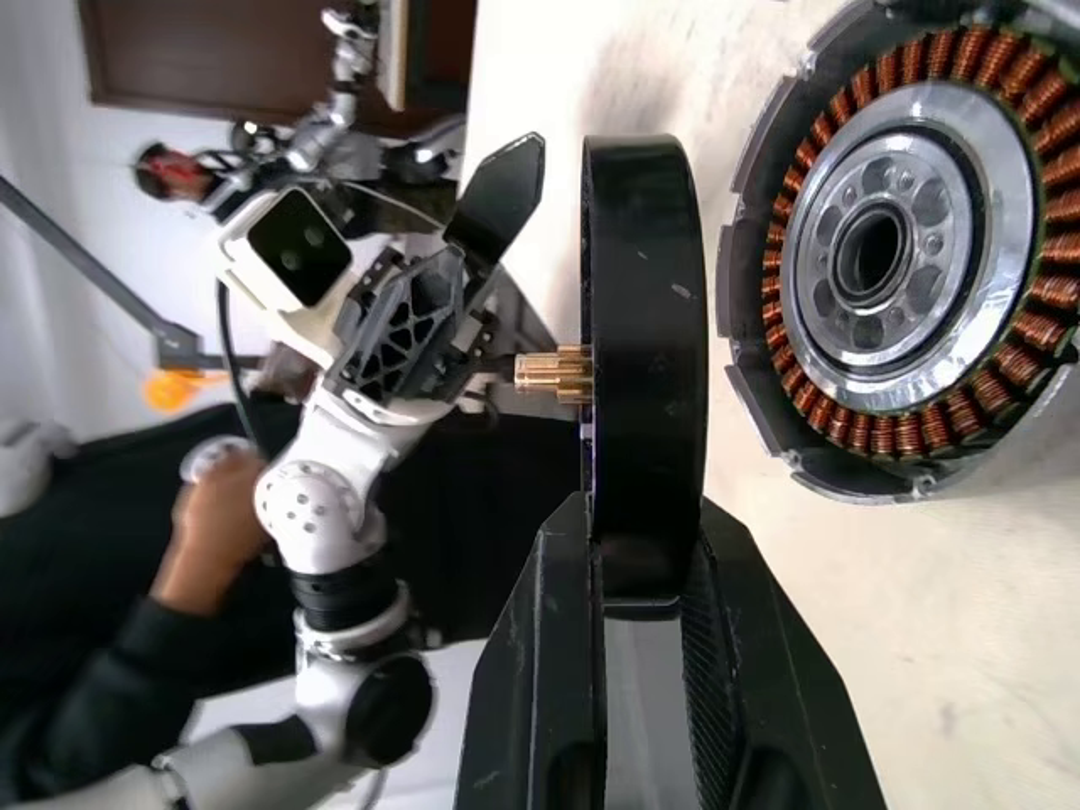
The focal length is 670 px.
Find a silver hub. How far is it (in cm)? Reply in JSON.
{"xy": [908, 235], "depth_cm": 12.2}
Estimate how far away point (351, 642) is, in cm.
36.6
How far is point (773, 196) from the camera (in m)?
0.161
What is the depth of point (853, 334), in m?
0.135
